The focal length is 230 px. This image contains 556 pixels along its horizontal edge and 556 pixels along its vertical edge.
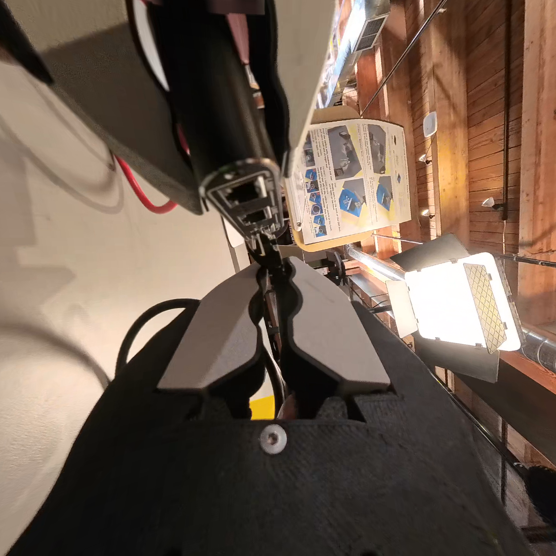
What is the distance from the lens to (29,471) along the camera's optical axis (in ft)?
0.336

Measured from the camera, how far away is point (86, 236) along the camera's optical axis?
0.510 ft

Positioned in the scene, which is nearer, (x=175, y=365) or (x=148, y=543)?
(x=148, y=543)

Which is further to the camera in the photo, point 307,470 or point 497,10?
point 497,10

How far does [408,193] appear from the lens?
75.4cm

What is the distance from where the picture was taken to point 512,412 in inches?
73.97

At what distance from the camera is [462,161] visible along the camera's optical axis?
3.024m

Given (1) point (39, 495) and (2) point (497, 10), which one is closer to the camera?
(1) point (39, 495)

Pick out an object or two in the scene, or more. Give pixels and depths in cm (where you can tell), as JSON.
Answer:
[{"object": "bright light panel", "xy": [451, 301], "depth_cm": 59.1}, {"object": "black cord", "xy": [135, 325]}, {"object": "instruction board", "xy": [355, 180], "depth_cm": 61.2}]

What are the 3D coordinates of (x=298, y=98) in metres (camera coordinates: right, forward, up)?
(0.007, 0.080, 0.062)

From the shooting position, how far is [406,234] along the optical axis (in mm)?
4476

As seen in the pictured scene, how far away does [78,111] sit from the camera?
6.1 centimetres

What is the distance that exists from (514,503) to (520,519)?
0.581ft

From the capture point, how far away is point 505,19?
87.23 inches

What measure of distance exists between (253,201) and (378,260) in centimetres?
538.5

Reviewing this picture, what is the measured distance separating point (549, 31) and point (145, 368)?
3.152 metres

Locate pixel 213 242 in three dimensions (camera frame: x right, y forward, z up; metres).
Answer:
(-0.112, 0.409, 0.063)

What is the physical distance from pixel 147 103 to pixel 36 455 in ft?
0.506
